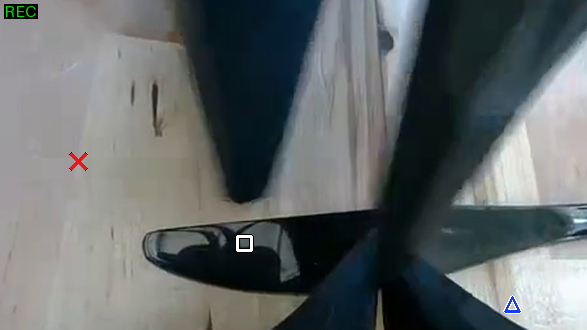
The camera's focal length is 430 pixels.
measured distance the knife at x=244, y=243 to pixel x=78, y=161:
5.1 cm.
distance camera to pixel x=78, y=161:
12.3 cm.
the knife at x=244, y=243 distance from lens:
11.7 cm.
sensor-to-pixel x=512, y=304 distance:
11.4 cm.
